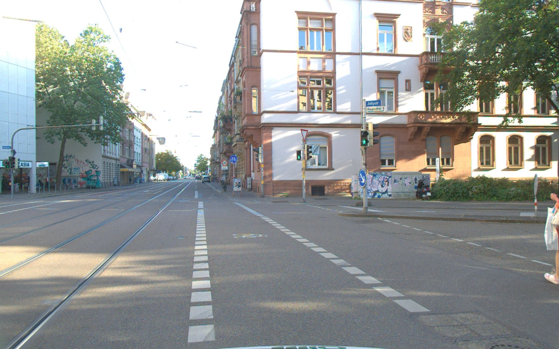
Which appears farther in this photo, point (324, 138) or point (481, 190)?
point (324, 138)

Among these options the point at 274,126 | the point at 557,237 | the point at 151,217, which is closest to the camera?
the point at 557,237

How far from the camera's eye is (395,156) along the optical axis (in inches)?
1344

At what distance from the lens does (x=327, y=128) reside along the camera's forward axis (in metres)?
33.3

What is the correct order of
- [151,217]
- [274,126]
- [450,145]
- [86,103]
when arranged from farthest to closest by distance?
[86,103] → [450,145] → [274,126] → [151,217]

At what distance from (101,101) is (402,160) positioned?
134 ft

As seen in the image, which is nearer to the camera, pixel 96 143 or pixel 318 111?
pixel 318 111

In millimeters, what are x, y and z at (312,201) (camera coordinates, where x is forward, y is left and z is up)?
(28417, -1743, -1701)

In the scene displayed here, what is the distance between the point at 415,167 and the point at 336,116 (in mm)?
6896

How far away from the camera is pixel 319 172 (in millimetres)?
33126

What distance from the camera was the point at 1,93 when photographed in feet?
147

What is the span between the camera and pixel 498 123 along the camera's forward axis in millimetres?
35600

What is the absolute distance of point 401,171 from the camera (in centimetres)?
3407

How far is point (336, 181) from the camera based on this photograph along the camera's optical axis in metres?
33.2

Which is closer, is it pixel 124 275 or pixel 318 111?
pixel 124 275

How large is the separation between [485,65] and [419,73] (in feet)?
25.9

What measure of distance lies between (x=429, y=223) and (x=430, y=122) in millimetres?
20265

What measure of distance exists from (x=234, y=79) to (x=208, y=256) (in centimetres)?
5672

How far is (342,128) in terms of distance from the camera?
33440 millimetres

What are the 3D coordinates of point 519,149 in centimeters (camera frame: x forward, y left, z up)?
(3626, -1816, 161)

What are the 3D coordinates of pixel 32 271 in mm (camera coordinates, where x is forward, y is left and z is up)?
(7693, 4116, -1554)

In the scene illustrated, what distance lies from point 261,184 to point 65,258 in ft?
76.9

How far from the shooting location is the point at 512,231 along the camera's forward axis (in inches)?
500
